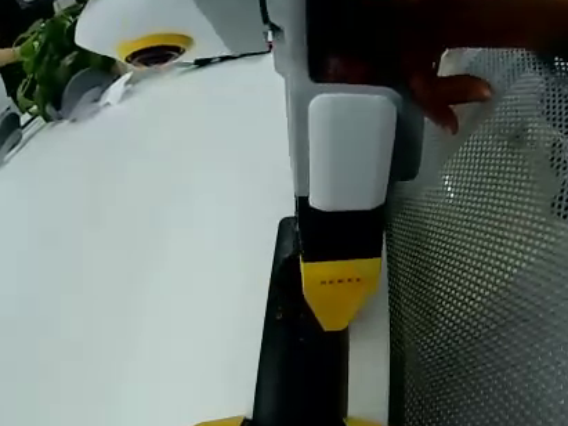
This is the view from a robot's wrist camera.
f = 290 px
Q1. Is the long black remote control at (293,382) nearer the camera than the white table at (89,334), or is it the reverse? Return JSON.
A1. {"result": "long black remote control"}

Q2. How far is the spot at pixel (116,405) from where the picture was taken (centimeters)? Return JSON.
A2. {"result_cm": 11.0}

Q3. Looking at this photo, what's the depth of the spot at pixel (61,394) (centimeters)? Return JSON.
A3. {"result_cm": 11.1}

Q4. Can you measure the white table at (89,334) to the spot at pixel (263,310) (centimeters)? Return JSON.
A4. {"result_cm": 11.3}

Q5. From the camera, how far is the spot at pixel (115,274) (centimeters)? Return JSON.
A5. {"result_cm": 17.1}

